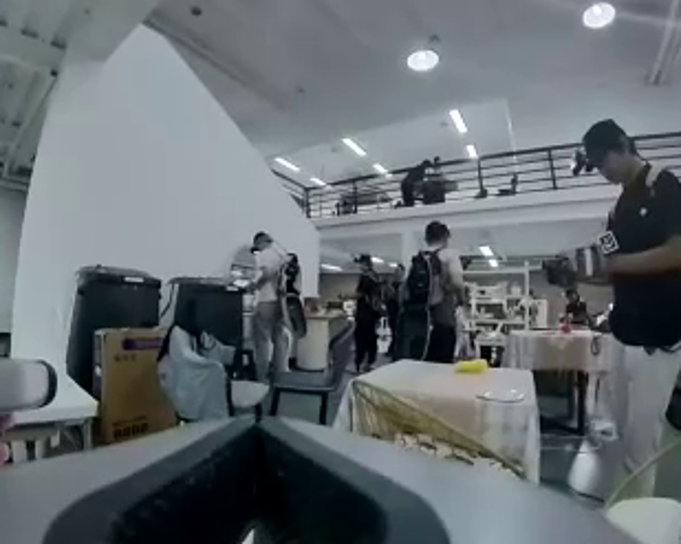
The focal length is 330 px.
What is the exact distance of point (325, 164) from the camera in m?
8.253

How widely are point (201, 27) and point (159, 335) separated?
5557 millimetres

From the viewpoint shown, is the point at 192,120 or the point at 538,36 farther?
the point at 538,36

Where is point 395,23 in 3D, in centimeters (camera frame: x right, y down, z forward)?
(109.5, -407.4, 483.1)

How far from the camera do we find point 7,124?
7.191ft

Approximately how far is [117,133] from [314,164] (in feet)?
21.056

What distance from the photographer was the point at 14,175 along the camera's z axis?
285.4 centimetres

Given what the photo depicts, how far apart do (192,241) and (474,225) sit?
4.635m

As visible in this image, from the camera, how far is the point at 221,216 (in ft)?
10.788

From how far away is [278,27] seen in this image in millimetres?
4845

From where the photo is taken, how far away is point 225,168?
3.374m

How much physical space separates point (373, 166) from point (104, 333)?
7.349 m

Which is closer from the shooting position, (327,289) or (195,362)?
(195,362)

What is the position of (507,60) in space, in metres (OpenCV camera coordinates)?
(3.115, -3.616, 5.204)

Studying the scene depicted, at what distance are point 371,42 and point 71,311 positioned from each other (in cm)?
609.8

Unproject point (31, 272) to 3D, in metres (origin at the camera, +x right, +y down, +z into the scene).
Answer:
(-1.611, 0.018, 1.288)

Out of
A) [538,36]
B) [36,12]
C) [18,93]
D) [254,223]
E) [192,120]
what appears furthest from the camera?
[538,36]

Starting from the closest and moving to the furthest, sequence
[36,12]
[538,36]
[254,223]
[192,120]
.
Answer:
1. [36,12]
2. [192,120]
3. [254,223]
4. [538,36]

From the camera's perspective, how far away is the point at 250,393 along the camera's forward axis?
5.243 feet

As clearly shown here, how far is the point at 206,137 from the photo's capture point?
3115 millimetres

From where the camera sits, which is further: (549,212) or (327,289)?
(327,289)

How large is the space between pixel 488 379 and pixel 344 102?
22.719 ft

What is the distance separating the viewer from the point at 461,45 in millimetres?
5145
